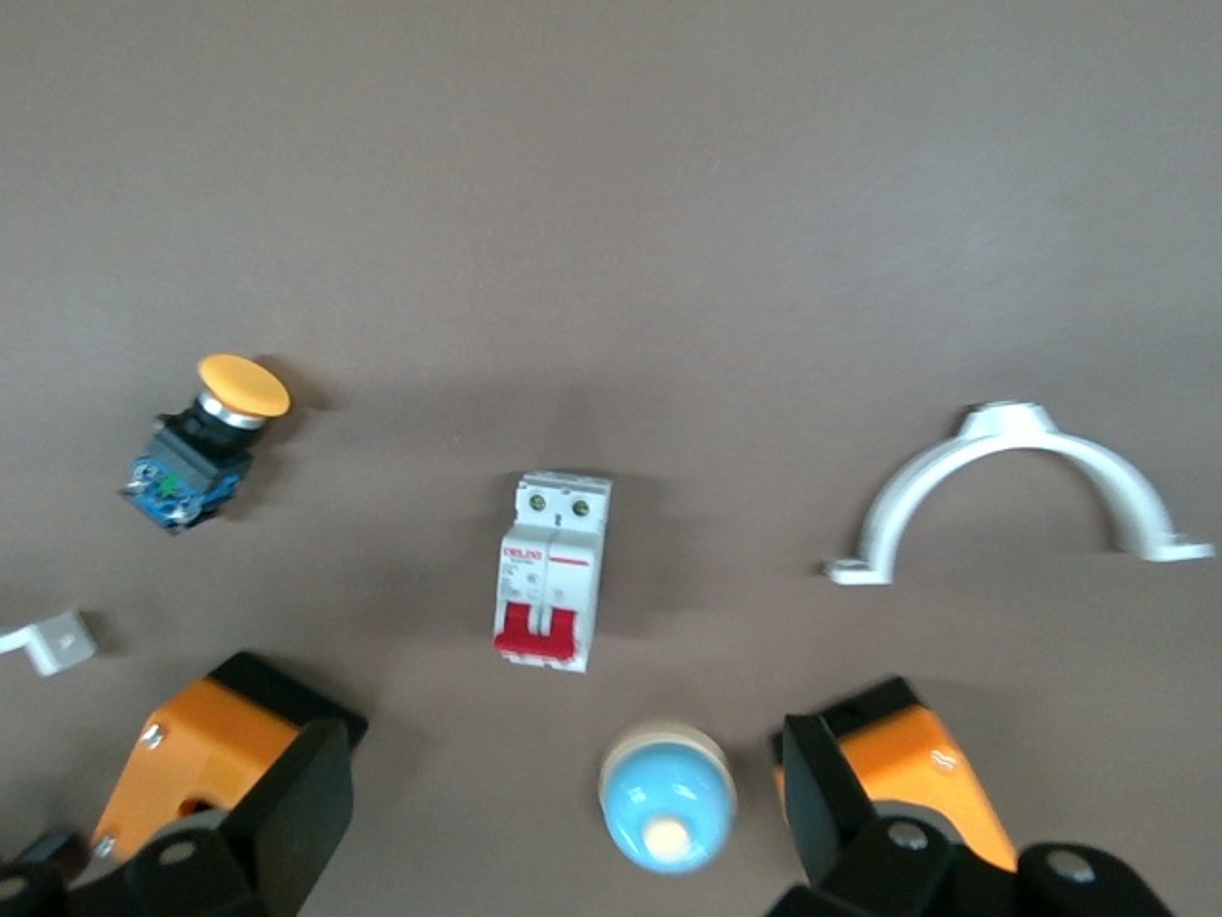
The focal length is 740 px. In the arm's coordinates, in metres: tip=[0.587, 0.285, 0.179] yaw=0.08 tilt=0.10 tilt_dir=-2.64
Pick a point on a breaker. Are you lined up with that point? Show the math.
Breaker: at (556, 568)
Spot straight below the gripper: (625, 528)
Gap right in the picture ≈ -0.021 m
Gap up in the picture ≈ 0.001 m
Picture right, in the arm's axes = (cos(yaw), sin(yaw)) = (cos(0.08), sin(0.08)) = (0.997, 0.080)
Picture up, in the arm's axes = (-sin(yaw), cos(yaw)) = (-0.080, 0.997)
Move = gap right × picture right + gap up × picture up = -0.021 × (0.997, 0.080) + 0.001 × (-0.080, 0.997) = (-0.021, -0.001) m
Goal = tip + move = (0.587, 0.285) + (-0.021, -0.001) = (0.566, 0.284) m
Distance to move = √((-0.021)² + (-0.001)²) = 0.021 m
Lined up (within 0.02 m)? 0.021 ≥ 0.02, so no
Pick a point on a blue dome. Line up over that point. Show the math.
Blue dome: at (669, 793)
Spot straight below the gripper: (625, 528)
Gap right in the picture ≈ 0.021 m
Gap up in the picture ≈ -0.111 m
Picture right, in the arm's axes = (cos(yaw), sin(yaw)) = (cos(0.08), sin(0.08)) = (0.997, 0.080)
Picture up, in the arm's axes = (-sin(yaw), cos(yaw)) = (-0.080, 0.997)
Move = gap right × picture right + gap up × picture up = 0.021 × (0.997, 0.080) + (-0.111) × (-0.080, 0.997) = (0.030, -0.109) m
Goal = tip + move = (0.587, 0.285) + (0.030, -0.109) = (0.617, 0.176) m
Distance to move = √(0.030² + (-0.109)²) = 0.113 m
Lined up before moving (within 0.02 m)? 0.113 ≥ 0.02, so no
